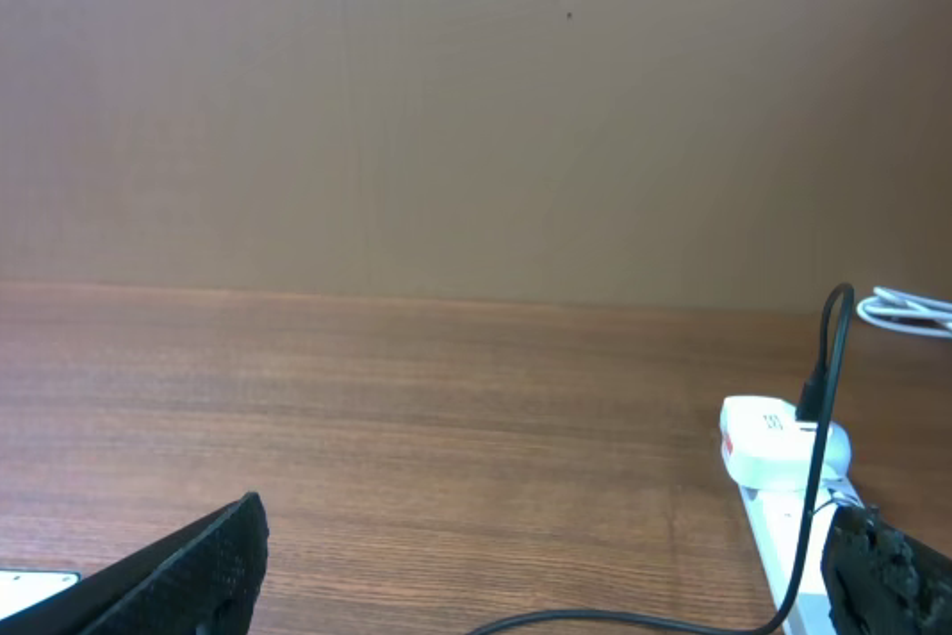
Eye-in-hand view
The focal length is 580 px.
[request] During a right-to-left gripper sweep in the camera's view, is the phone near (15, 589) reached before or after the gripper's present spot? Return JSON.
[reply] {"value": "after"}
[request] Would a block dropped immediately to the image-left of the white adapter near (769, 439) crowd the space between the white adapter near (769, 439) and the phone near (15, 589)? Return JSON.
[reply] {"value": "yes"}
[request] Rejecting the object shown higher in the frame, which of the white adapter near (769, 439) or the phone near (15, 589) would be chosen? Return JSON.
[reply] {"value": "the phone"}
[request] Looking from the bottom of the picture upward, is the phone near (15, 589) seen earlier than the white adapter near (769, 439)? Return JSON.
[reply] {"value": "yes"}
